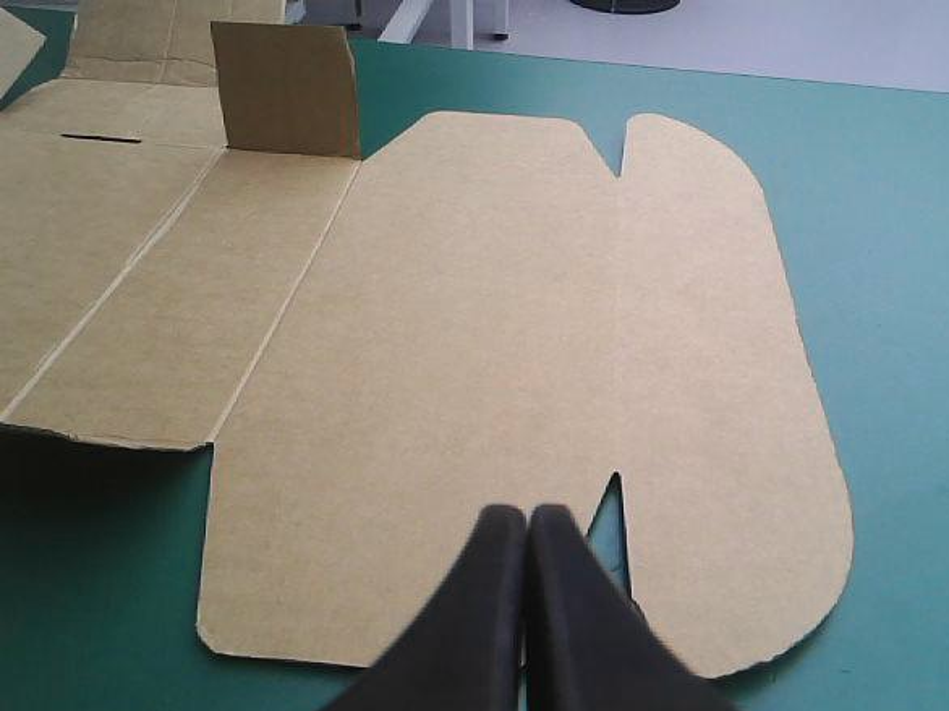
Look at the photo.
[INFO] depth of the lid seen at (519, 324): 42.5 cm.
